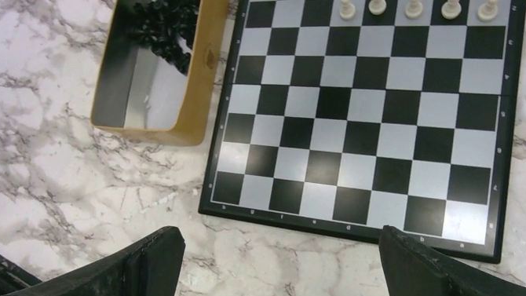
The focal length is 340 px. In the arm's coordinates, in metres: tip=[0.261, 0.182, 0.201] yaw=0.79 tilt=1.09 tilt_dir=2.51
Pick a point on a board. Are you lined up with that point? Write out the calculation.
Board: pixel (364, 129)
Where the gripper would land, going straight down: (342, 247)
Error right in the image ≈ 0.027 m
Error up in the image ≈ 0.107 m
Image right, in the arm's axes = (cos(yaw), sin(yaw)) = (cos(0.79), sin(0.79)) = (0.704, 0.710)
Image up, in the arm's axes = (-sin(yaw), cos(yaw)) = (-0.710, 0.704)
Move = error right × image right + error up × image up = 0.027 × (0.704, 0.710) + 0.107 × (-0.710, 0.704) = (-0.057, 0.094) m
Target = tip + move = (0.261, 0.182) + (-0.057, 0.094) = (0.204, 0.276) m
Distance to move = √((-0.057)² + 0.094²) = 0.110 m
Lined up (within 0.02 m)? 0.110 ≥ 0.02, so no
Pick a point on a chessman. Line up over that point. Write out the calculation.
Chessman: pixel (484, 15)
Where the gripper would land, going straight down: (342, 247)
Error right in the image ≈ 0.137 m
Error up in the image ≈ 0.199 m
Image right, in the arm's axes = (cos(yaw), sin(yaw)) = (cos(0.79), sin(0.79)) = (0.704, 0.710)
Image up, in the arm's axes = (-sin(yaw), cos(yaw)) = (-0.710, 0.704)
Move = error right × image right + error up × image up = 0.137 × (0.704, 0.710) + 0.199 × (-0.710, 0.704) = (-0.045, 0.237) m
Target = tip + move = (0.261, 0.182) + (-0.045, 0.237) = (0.216, 0.419) m
Distance to move = √((-0.045)² + 0.237²) = 0.241 m
Lined up before the move (within 0.02 m)? 0.241 ≥ 0.02, so no
